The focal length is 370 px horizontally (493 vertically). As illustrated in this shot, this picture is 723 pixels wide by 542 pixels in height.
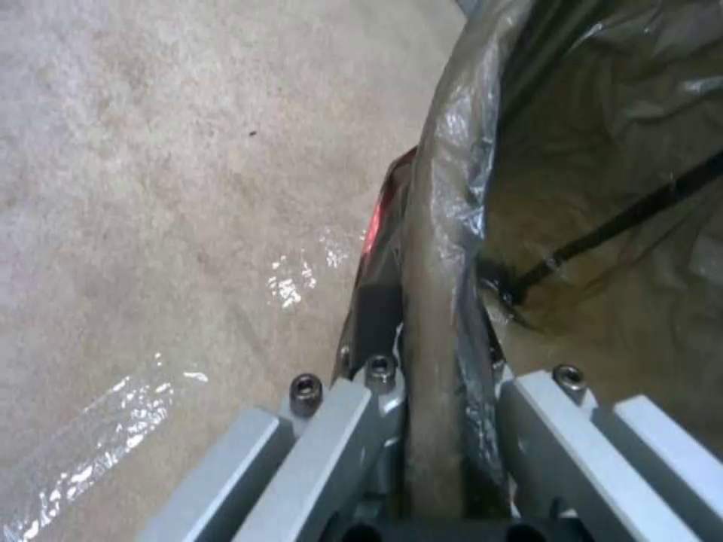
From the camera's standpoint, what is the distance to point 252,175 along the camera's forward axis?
0.440 metres

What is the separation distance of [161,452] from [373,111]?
43.6cm

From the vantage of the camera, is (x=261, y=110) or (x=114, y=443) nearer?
(x=114, y=443)

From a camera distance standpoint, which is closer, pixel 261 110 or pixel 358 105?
pixel 261 110

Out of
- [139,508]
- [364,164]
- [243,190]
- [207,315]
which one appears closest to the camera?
[139,508]

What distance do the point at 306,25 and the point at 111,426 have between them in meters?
0.477

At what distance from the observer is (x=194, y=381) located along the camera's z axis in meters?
0.341

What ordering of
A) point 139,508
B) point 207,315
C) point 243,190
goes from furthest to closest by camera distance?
point 243,190
point 207,315
point 139,508

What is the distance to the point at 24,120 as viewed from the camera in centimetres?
35.8

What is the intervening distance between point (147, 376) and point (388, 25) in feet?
1.829

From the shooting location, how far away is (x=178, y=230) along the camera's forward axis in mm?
382

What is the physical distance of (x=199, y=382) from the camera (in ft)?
1.125

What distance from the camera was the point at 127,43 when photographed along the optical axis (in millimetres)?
431

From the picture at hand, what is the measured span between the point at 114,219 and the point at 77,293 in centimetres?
6.4

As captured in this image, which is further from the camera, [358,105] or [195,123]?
[358,105]

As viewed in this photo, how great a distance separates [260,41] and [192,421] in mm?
391

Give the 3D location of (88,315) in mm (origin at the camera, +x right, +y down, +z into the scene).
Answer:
(-243, 26, 325)

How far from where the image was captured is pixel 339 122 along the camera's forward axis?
0.527m

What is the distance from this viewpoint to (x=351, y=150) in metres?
0.520

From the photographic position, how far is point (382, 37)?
24.62 inches

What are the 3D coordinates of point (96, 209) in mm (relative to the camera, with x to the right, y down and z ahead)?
(-259, -49, 357)

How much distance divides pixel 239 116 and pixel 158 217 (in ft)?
0.474

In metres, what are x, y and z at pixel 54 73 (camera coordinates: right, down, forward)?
(-0.324, -0.161, 0.385)
